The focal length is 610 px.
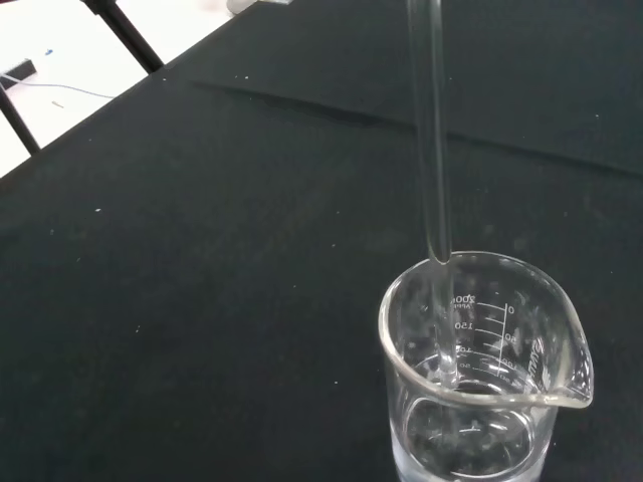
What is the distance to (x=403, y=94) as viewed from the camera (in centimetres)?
50.9

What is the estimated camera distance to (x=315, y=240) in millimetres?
392

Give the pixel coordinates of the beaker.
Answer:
(477, 371)

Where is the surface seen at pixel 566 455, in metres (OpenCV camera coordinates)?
(0.107, 0.094, 0.273)

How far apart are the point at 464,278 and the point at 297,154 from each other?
248 millimetres

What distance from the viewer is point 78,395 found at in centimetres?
32.4

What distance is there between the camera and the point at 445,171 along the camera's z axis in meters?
0.428

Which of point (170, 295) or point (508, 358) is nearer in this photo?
point (508, 358)

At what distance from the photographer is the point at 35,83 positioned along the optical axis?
2132 millimetres

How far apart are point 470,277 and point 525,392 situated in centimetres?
5.7

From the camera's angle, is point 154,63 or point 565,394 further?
point 154,63

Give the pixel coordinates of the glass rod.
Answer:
(430, 152)

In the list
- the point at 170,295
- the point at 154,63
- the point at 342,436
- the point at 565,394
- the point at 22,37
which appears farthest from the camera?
the point at 22,37

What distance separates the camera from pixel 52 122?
1934 mm

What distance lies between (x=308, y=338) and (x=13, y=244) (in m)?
0.225

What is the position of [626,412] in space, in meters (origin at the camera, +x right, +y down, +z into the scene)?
(0.139, 0.079, 0.285)

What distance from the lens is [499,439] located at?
0.245 m

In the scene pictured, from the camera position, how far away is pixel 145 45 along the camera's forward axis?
23.62 inches

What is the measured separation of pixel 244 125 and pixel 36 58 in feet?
6.947
